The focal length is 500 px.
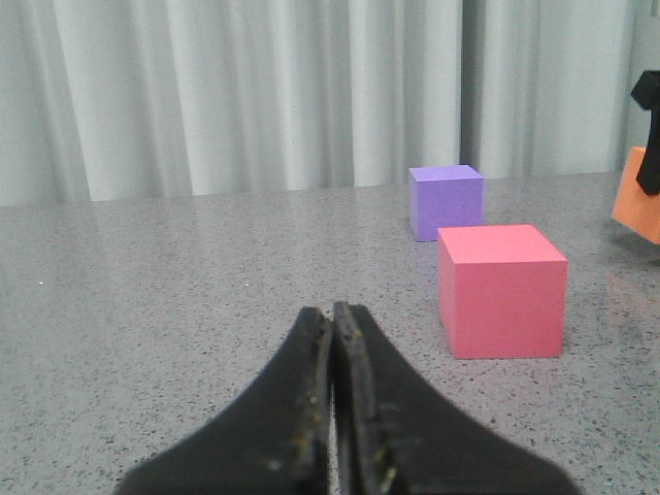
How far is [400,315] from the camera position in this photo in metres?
0.349

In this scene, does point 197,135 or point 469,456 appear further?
point 197,135

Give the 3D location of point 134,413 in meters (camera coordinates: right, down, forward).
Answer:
(-0.103, 0.099, 0.268)

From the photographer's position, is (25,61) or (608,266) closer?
(608,266)

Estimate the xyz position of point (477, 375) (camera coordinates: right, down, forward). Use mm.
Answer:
(81, 83, 279)

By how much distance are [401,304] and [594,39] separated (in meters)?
0.511

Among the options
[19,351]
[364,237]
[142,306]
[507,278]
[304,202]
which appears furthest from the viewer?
[304,202]

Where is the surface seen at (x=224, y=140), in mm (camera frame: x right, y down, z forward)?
(-151, -119, 718)

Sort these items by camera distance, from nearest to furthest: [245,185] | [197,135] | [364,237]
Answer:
[364,237]
[197,135]
[245,185]

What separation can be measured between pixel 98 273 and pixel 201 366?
20.8cm

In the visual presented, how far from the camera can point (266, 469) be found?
0.058 metres

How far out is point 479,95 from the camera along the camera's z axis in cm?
69.6

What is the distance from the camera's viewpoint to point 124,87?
698mm

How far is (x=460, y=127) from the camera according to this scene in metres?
0.708

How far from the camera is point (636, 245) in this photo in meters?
0.440

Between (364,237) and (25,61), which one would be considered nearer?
(364,237)

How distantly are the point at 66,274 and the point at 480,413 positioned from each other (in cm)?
38.1

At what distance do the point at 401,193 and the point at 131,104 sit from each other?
15.49 inches

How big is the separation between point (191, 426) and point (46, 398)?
0.094 metres

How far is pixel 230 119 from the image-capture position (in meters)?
0.716

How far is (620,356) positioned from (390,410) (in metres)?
0.269

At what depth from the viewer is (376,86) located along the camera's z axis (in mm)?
684

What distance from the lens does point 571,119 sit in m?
0.701
